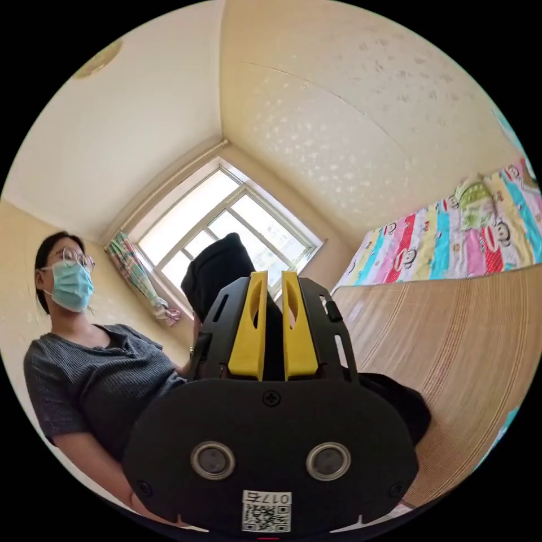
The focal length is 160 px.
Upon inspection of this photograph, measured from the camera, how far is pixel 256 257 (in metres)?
2.333

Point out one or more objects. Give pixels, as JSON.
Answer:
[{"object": "window", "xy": [226, 226]}, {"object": "black pants", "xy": [217, 268]}]

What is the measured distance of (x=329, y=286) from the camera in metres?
2.148

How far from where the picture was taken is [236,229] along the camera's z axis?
92.40 inches
